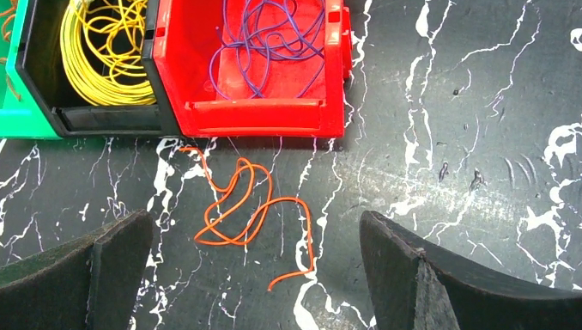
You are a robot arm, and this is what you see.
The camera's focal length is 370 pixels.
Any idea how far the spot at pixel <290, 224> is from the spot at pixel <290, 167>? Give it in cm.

Close to 4.4 cm.

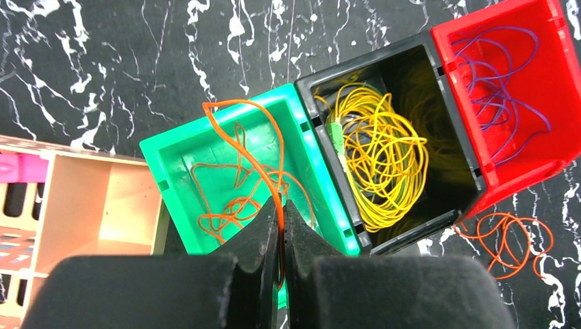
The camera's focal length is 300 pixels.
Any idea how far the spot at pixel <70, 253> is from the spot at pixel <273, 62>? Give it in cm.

Close to 24.5 cm.

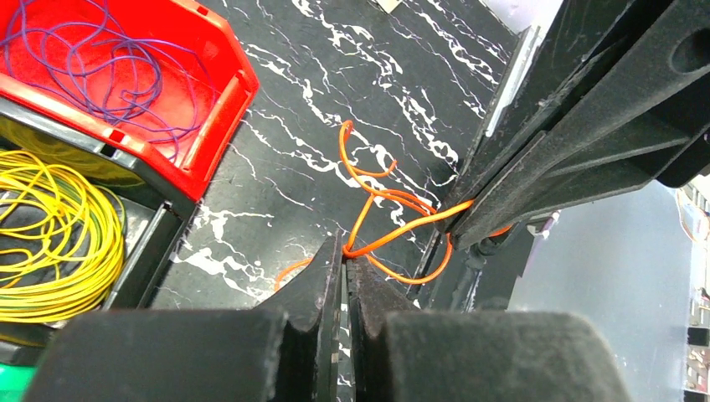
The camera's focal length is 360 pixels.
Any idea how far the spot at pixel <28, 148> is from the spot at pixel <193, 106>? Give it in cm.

Close to 11.9 cm.

